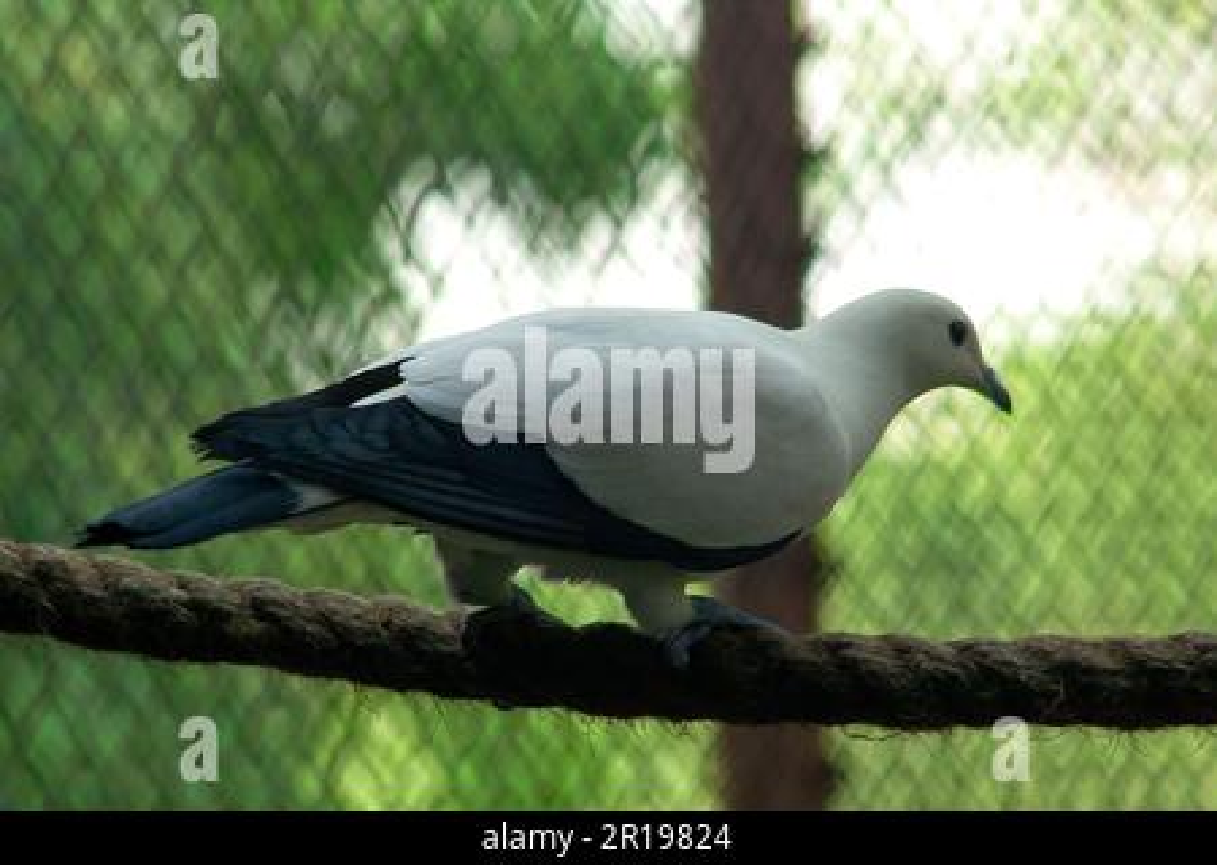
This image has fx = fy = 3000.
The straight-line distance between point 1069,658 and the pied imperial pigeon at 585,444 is 0.23 meters.
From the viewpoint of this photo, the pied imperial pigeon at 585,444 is 1.23 meters away.
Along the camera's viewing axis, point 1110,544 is 1.61 meters out.
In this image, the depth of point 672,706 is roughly 1.26 meters.
